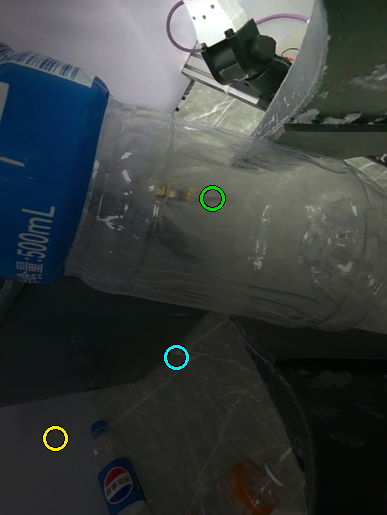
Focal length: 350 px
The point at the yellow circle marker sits 0.69 m from the camera.
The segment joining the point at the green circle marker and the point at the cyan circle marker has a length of 0.58 m.
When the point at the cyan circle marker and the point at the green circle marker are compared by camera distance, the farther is the point at the cyan circle marker.
